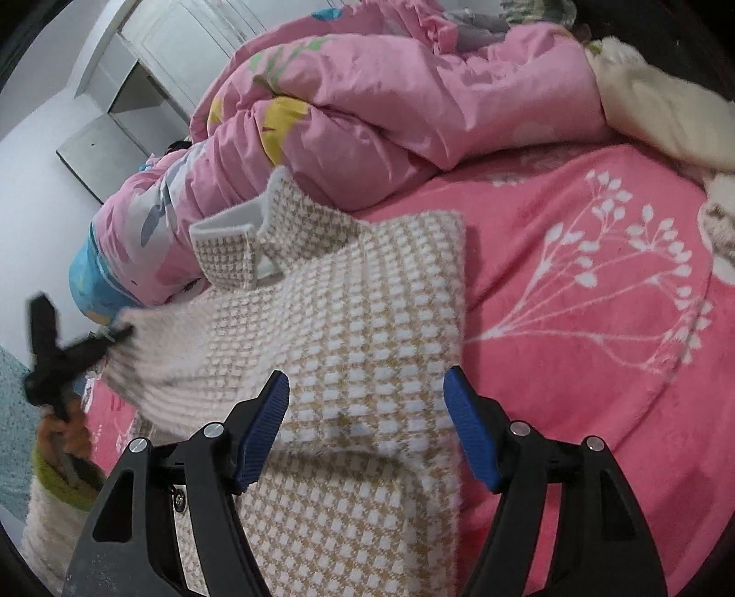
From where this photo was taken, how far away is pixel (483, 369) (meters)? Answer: 0.155 m
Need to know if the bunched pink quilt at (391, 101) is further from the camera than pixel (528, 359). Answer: yes
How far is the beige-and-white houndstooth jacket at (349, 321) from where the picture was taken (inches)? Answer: 7.4 in
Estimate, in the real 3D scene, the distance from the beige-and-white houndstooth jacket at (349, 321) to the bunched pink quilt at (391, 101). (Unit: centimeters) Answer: 22.9 cm
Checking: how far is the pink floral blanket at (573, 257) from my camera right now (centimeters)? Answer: 15.5 cm
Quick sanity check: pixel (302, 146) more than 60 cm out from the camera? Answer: no
